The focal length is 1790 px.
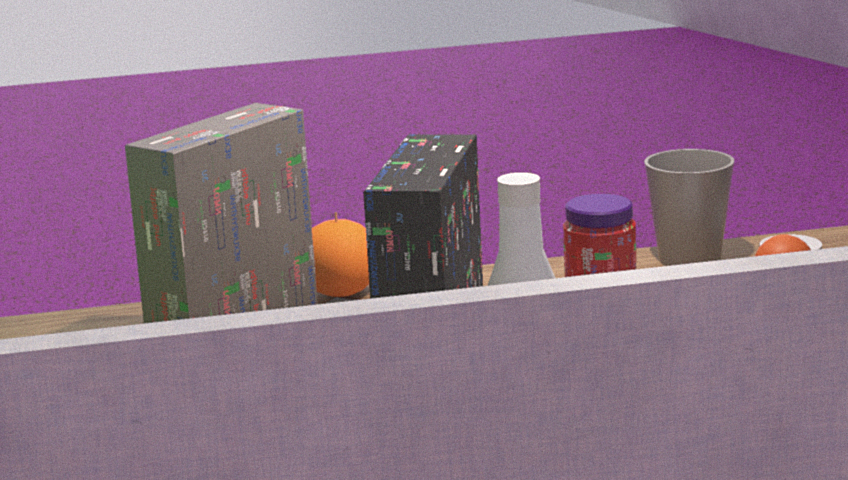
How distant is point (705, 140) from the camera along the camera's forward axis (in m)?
4.72

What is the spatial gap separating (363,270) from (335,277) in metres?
0.03

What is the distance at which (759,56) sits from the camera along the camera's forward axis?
564.2cm

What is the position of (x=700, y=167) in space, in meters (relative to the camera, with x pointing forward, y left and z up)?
(1.804, -0.279, 0.073)

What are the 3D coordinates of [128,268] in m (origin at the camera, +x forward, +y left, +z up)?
(3.954, 0.654, -0.063)

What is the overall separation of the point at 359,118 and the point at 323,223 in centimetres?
342.4

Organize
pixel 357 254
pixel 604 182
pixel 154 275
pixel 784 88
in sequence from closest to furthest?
pixel 154 275 → pixel 357 254 → pixel 604 182 → pixel 784 88

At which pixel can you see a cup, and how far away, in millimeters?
(689, 203), 1738 millimeters

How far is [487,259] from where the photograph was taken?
3887 mm

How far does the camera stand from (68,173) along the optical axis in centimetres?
473.5

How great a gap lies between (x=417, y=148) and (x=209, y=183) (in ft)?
0.71

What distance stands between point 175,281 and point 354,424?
67.6 centimetres

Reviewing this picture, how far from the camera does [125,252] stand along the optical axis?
4064mm

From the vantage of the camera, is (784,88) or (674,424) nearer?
(674,424)

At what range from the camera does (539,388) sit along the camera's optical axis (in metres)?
0.89

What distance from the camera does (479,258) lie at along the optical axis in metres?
1.45

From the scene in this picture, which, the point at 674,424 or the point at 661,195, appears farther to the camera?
the point at 661,195

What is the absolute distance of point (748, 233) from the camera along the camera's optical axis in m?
3.96
